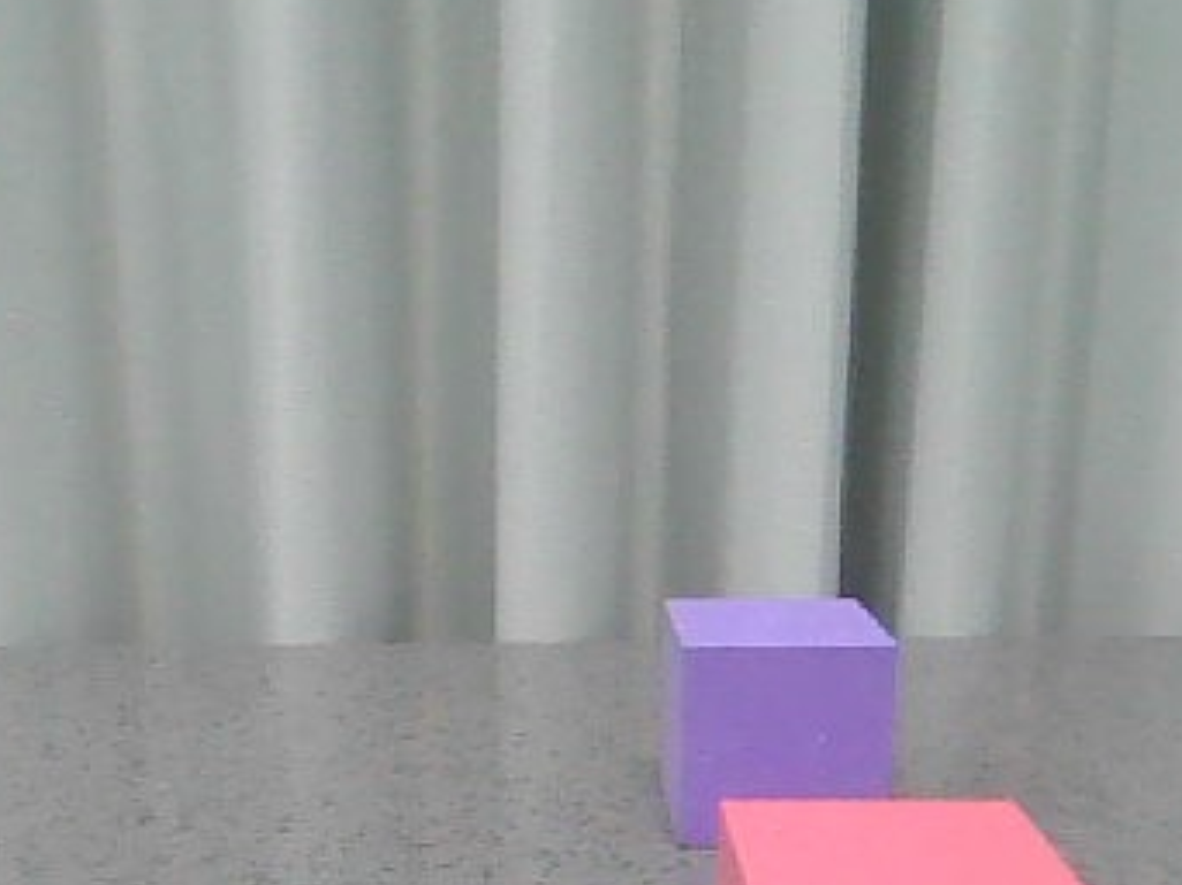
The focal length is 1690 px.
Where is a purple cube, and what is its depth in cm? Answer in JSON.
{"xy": [779, 686], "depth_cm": 47.5}
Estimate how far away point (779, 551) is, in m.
0.729
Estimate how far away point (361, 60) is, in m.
0.668
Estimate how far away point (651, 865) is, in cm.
47.1
